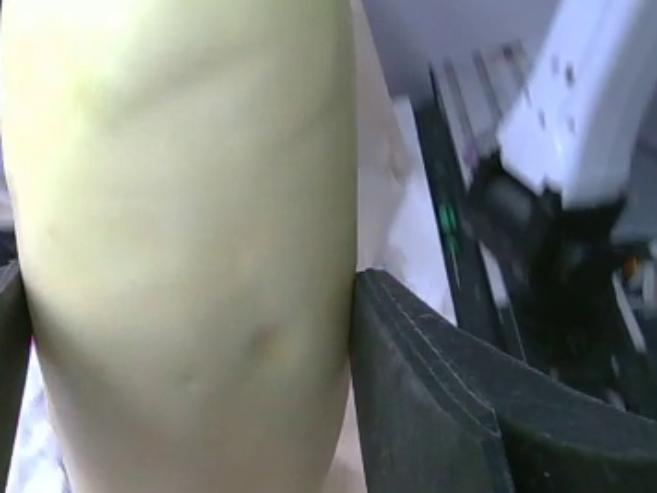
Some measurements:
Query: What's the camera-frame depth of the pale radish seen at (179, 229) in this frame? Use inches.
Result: about 4.4 inches
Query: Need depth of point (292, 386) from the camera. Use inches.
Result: about 5.4 inches
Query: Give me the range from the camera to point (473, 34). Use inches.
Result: about 28.5 inches
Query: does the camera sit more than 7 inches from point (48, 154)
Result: no
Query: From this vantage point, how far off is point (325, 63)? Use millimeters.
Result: about 116 millimeters
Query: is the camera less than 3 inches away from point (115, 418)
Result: no
